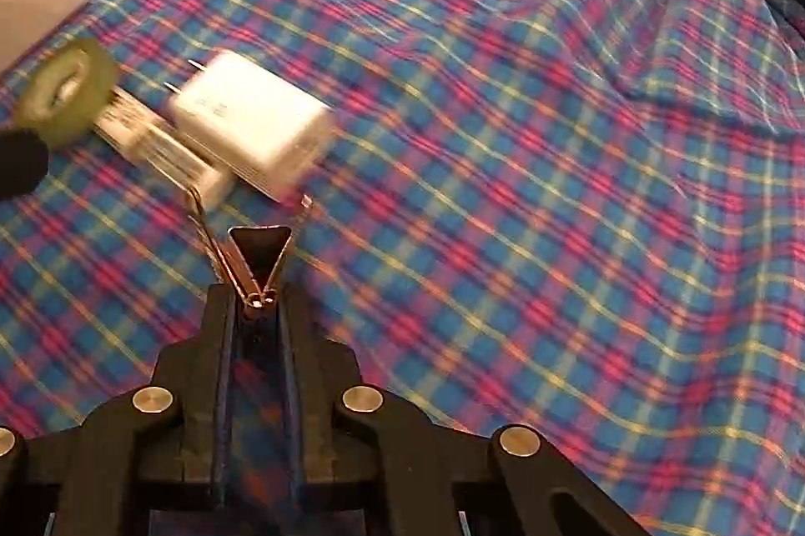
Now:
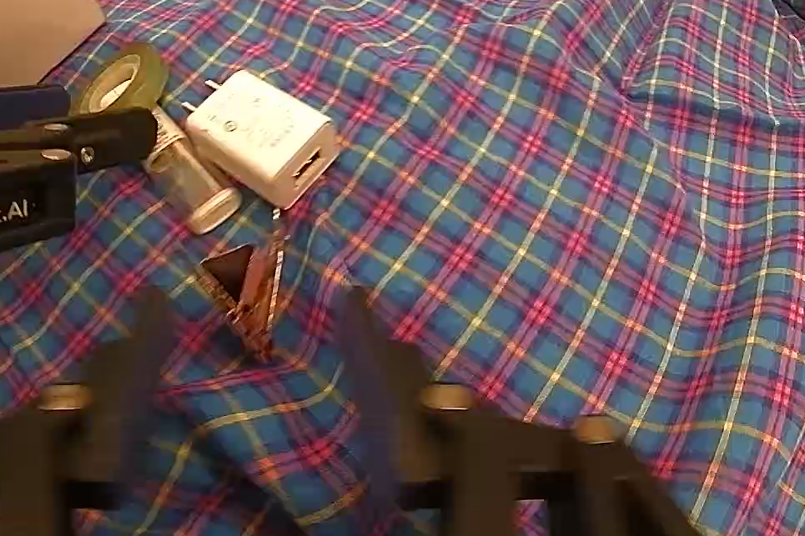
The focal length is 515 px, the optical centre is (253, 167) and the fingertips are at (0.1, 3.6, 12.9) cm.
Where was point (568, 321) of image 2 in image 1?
[566, 322]
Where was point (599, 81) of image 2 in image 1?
[598, 78]
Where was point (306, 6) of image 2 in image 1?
out of view
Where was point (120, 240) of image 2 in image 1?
[96, 229]
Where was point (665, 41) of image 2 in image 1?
[664, 42]
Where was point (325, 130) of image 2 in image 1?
[318, 117]
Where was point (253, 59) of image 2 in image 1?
[241, 42]
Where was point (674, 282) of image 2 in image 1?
[672, 285]
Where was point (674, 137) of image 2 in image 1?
[672, 139]
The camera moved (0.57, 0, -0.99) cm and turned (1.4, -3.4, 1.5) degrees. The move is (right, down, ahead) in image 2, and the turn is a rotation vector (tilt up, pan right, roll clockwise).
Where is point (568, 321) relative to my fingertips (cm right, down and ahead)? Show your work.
Same point in image 1: (566, 322)
Lens distortion: noticeable, but triangulation still works here
Corrected for the turn = (566, 322) rotated by (-1.4, 3.4, -1.5) degrees = (617, 333)
Shift in x = 617 - 568 = 49 px
Pixels from centre = 617 - 253 = 364 px
Depth = (focal length * move right - pixels from centre * move ahead) / shift = (515 * 0.57 - 364 * (-0.99)) / 49 = (293.55 - (-360.36)) / 49 = 653.91 / 49 = 13.3 cm
Right of the camera ~ 9.8 cm
Down from the camera ~ 4.8 cm
Offset = (right, down, depth) - fingertips = (9.8, 4.8, 13.3) - (0.1, 3.6, 12.9) = (9.7, 1.2, 0.4) cm
Between the fingers? no
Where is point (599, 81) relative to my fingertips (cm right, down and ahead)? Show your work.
Same point in image 1: (598, 78)
Lens distortion: noticeable, but triangulation still works here
Corrected for the turn = (598, 78) rotated by (-1.4, 3.4, -1.5) degrees = (640, 78)
Shift in x = 640 - 599 = 41 px
Pixels from centre = 640 - 253 = 387 px
Depth = (focal length * move right - pixels from centre * move ahead) / shift = (515 * 0.57 - 387 * (-0.99)) / 41 = (293.55 - (-383.13)) / 41 = 676.68 / 41 = 16.5 cm
Right of the camera ~ 13.4 cm
Down from the camera ~ -3.3 cm
Offset = (right, down, depth) - fingertips = (13.4, -3.3, 16.5) - (0.1, 3.6, 12.9) = (13.3, -6.9, 3.6) cm
Between the fingers? no
